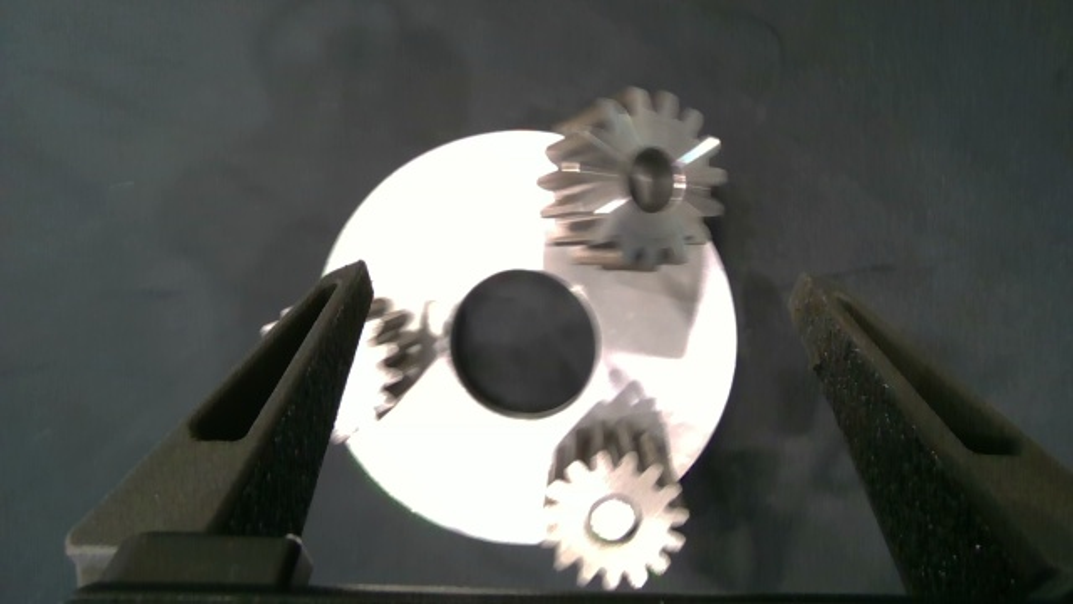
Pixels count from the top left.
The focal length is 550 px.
Numbering the items starting from the image's right edge, which gets number 1, the white disc or the toothed steel gear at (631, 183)?
=> the toothed steel gear
With left and right reversed by mistake, which of the white disc or the toothed steel gear would be picked as 'the one on the right'?
=> the white disc
